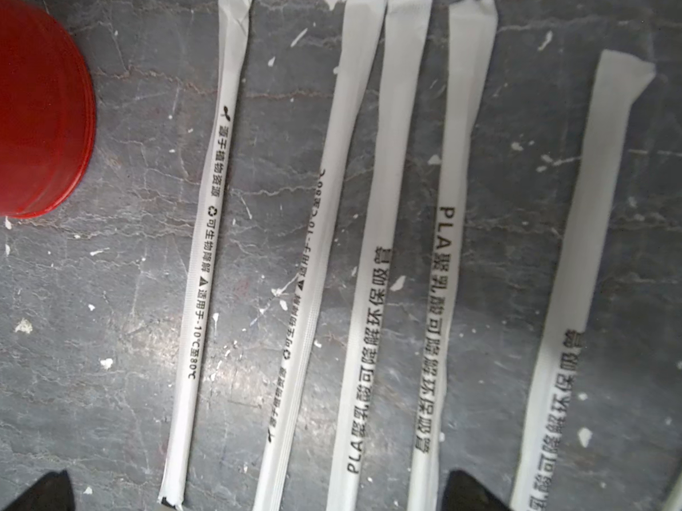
In this image, the depth of the spot at (174, 397) is roughly 17 centimetres.
In camera coordinates, the spot at (36, 504) has a depth of 7 centimetres.
In camera coordinates, the spot at (232, 465) has a depth of 17 centimetres.
The distance from the camera to the spot at (649, 199) is 15 centimetres.
The camera depth at the spot at (608, 51) is 15 centimetres.
